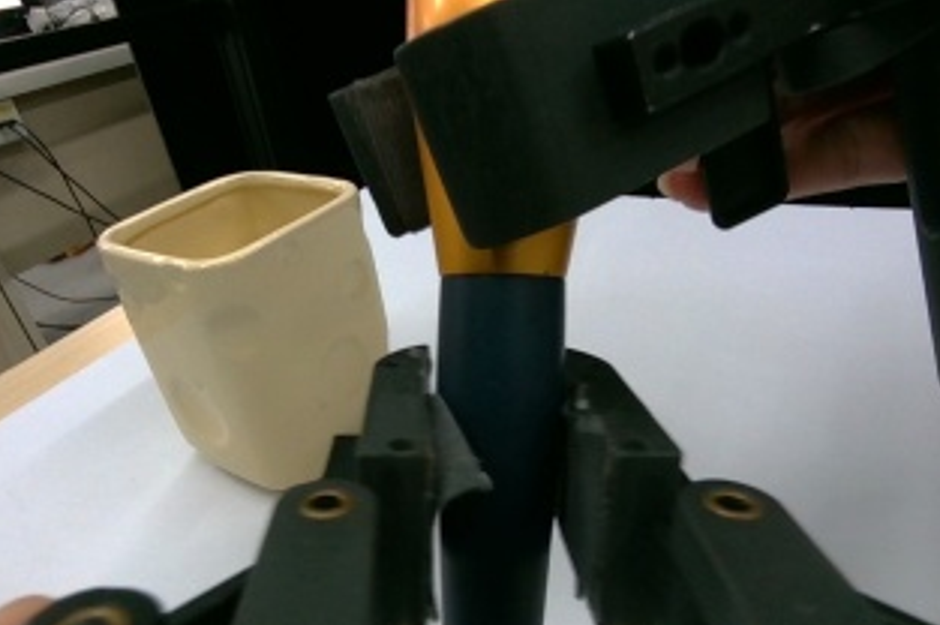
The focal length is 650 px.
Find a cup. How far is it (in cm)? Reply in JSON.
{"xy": [238, 262], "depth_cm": 21.5}
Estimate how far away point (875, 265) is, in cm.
37.3
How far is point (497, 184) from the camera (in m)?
0.076
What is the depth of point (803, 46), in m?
0.076
